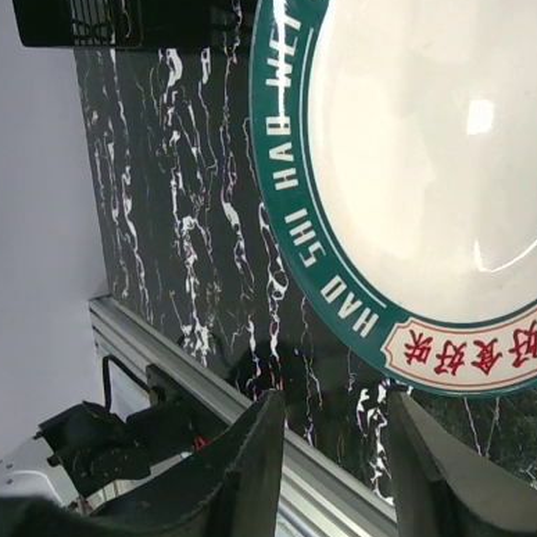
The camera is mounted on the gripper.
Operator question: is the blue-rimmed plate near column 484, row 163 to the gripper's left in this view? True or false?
False
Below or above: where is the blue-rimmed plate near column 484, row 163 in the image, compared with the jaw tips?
Above
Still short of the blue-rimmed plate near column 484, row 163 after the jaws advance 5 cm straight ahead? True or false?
True
